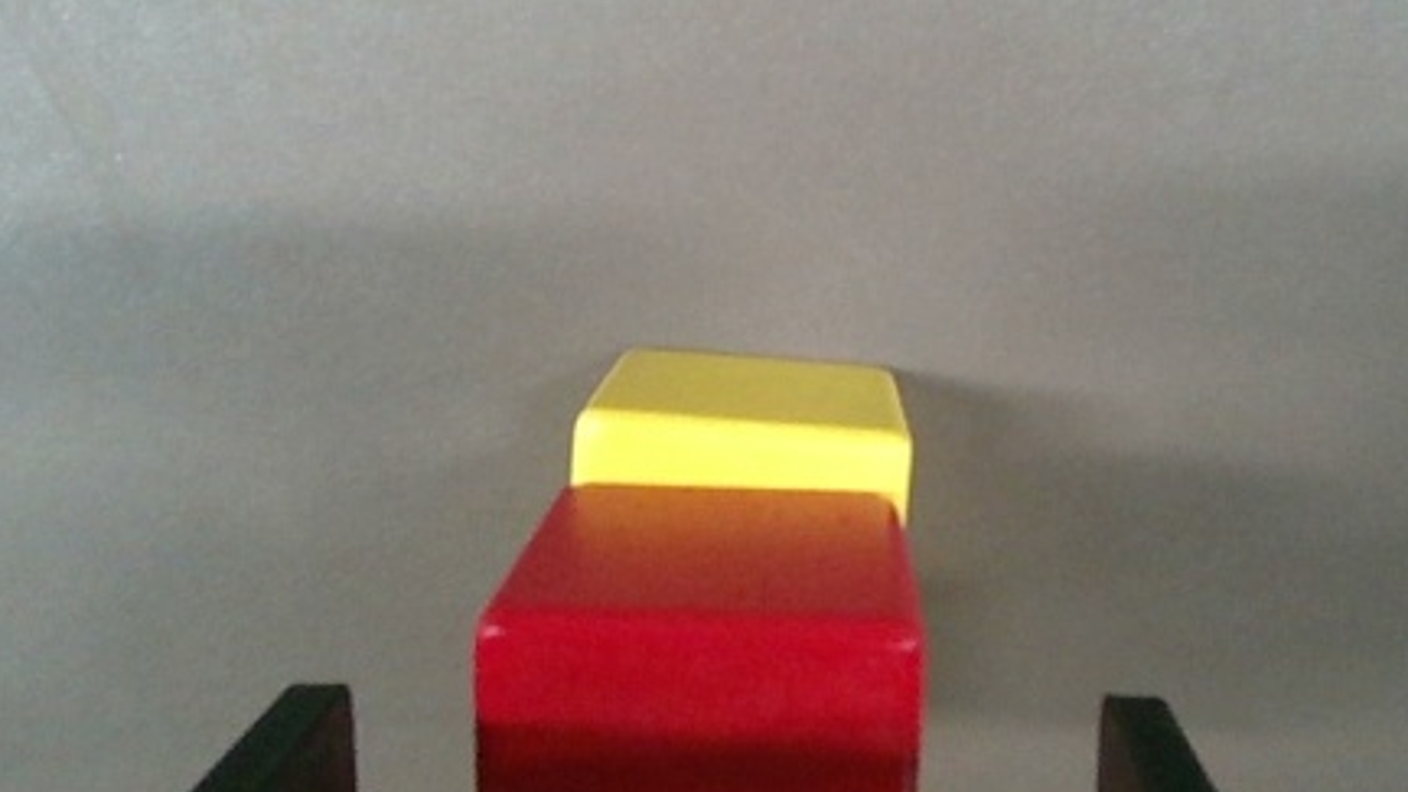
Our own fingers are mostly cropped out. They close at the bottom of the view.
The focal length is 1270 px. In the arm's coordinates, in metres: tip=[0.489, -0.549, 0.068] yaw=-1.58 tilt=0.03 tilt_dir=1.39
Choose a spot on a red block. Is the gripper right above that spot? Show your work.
Red block: pixel (702, 751)
Going straight down, the gripper lands at: (729, 771)
Error right in the picture ≈ -0.001 m
Error up in the picture ≈ 0.012 m
Picture right, in the arm's axes = (cos(yaw), sin(yaw)) = (cos(-1.58), sin(-1.58)) = (-0.009, -1.000)
Picture up, in the arm's axes = (-sin(yaw), cos(yaw)) = (1.000, -0.009)
Move = error right × picture right + error up × picture up = -0.001 × (-0.009, -1.000) + 0.012 × (1.000, -0.009) = (0.012, 0.001) m
New position = tip + move = (0.489, -0.549) + (0.012, 0.001) = (0.501, -0.548) m
Distance to move = √(0.012² + 0.001²) = 0.012 m
Lined up (within 0.02 m)? 0.012 < 0.02, so yes
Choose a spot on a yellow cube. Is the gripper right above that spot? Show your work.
Yellow cube: pixel (741, 422)
Going straight down, the gripper lands at: (729, 771)
Error right in the picture ≈ 0.001 m
Error up in the picture ≈ 0.041 m
Picture right, in the arm's axes = (cos(yaw), sin(yaw)) = (cos(-1.58), sin(-1.58)) = (-0.009, -1.000)
Picture up, in the arm's axes = (-sin(yaw), cos(yaw)) = (1.000, -0.009)
Move = error right × picture right + error up × picture up = 0.001 × (-0.009, -1.000) + 0.041 × (1.000, -0.009) = (0.041, -0.001) m
New position = tip + move = (0.489, -0.549) + (0.041, -0.001) = (0.530, -0.550) m
Distance to move = √(0.041² + (-0.001)²) = 0.041 m
Lined up (within 0.02 m)? 0.041 ≥ 0.02, so no
